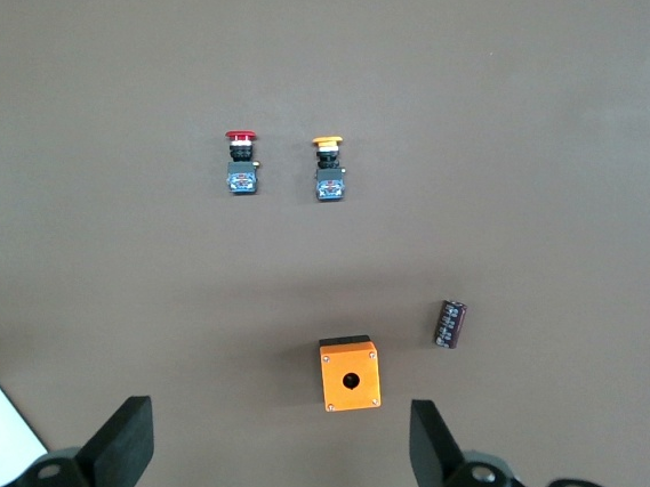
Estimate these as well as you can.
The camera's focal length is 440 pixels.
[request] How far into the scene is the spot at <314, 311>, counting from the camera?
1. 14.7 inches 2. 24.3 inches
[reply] 2
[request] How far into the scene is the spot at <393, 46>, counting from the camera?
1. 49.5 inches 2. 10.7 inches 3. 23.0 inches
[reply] 3
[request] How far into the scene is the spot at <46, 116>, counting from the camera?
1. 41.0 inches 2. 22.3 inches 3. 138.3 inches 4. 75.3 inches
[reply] 2
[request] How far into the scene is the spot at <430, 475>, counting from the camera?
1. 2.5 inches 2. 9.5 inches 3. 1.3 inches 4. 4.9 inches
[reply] 4
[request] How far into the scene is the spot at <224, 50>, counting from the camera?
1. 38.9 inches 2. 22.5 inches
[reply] 2
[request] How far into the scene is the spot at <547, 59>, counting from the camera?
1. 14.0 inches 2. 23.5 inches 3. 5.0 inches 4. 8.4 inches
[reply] 2
